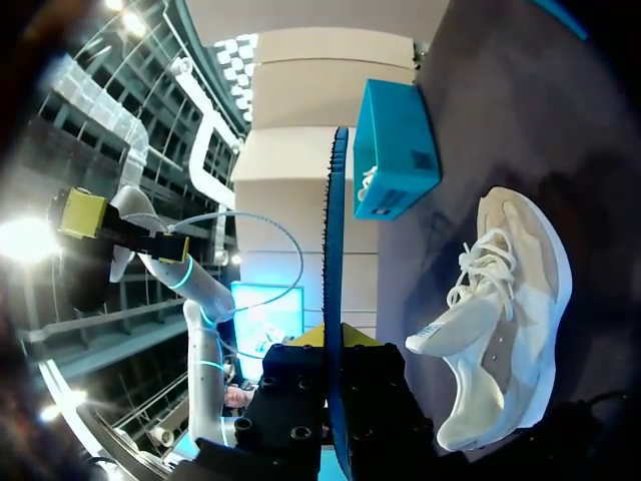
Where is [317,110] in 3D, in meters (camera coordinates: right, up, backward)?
(-0.171, 1.417, -1.872)

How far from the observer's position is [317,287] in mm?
2008

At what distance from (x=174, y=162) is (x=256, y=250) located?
4.501 meters

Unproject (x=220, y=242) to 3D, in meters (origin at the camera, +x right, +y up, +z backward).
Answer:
(-3.707, 0.152, -6.193)

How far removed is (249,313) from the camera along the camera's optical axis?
65.32 inches

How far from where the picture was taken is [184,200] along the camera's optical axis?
4725mm

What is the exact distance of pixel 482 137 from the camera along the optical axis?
0.236m

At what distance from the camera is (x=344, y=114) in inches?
75.52

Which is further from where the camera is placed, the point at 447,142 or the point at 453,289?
the point at 447,142

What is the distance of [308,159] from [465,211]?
1.694 m

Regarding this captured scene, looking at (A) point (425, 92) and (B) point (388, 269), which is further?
(B) point (388, 269)

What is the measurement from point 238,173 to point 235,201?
265 millimetres

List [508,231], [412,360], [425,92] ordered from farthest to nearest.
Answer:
1. [412,360]
2. [425,92]
3. [508,231]

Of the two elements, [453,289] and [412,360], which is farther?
[412,360]

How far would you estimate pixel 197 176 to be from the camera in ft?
14.614

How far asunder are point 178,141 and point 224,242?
3.639 m

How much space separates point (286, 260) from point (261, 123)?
1.500 metres

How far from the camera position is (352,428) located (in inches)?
1.86

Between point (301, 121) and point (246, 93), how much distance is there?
4.283 metres

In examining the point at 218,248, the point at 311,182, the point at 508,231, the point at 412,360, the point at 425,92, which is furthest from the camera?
the point at 218,248

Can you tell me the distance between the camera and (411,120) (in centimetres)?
39.9

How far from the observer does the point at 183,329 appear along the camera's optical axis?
4434 millimetres

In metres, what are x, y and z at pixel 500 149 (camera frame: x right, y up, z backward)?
(0.230, 0.134, -0.202)
